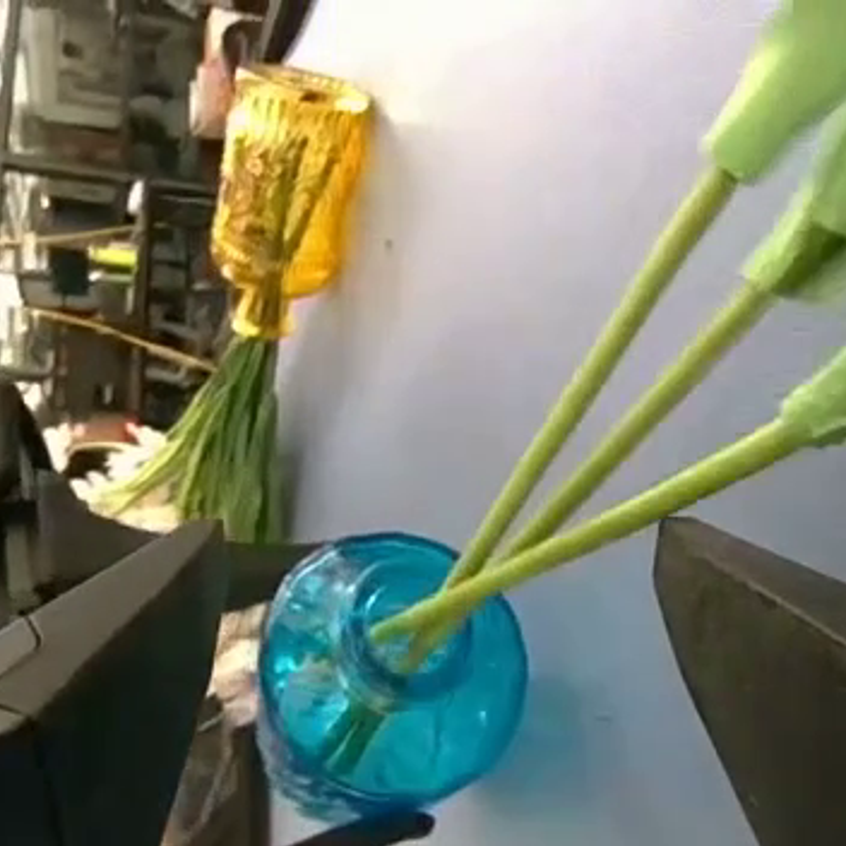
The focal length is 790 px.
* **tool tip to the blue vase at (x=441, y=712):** 7.3cm
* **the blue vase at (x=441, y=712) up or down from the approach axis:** down
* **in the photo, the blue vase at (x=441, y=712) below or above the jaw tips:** below
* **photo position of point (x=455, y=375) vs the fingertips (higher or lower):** higher
